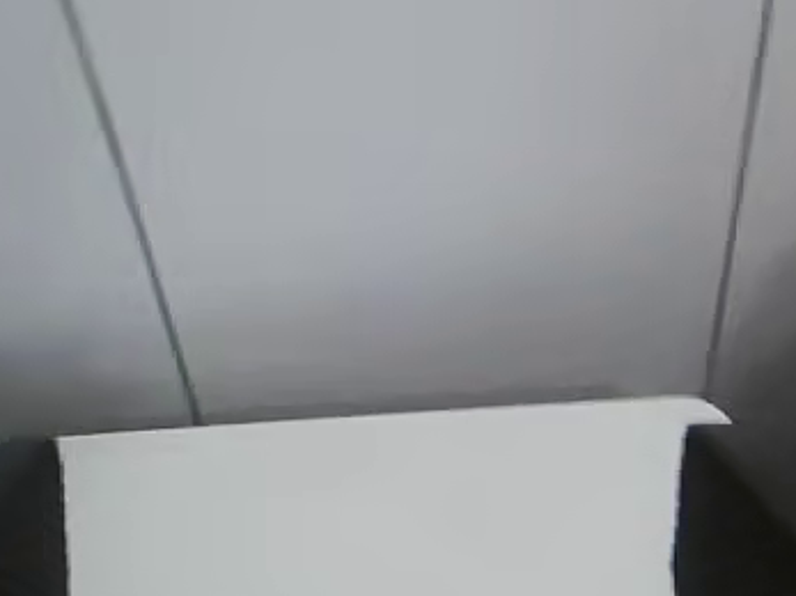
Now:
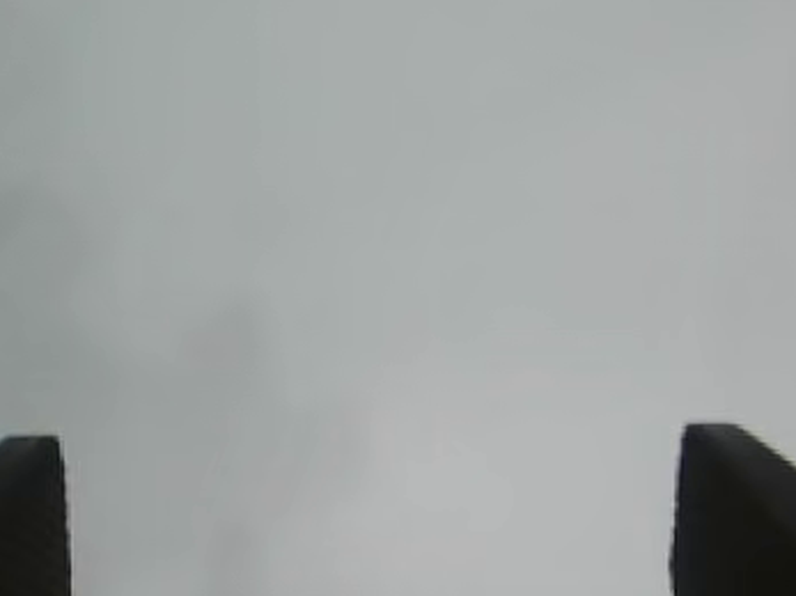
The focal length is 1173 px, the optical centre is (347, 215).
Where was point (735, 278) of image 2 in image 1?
out of view
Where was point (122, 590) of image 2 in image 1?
out of view
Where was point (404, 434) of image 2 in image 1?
out of view
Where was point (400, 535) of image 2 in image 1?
out of view
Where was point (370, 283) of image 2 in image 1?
out of view
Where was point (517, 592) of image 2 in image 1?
out of view
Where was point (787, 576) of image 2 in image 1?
on the gripper
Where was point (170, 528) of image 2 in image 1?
out of view
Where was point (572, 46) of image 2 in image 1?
out of view
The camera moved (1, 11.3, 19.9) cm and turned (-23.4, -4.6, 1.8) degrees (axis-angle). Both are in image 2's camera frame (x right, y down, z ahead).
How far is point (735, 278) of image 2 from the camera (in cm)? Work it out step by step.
Match in image 1: out of view, so can't triangulate
Depth by eye ~ 40.2 cm
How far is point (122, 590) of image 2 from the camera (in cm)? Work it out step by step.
Match in image 1: out of view, so can't triangulate
Depth by eye ~ 33.2 cm
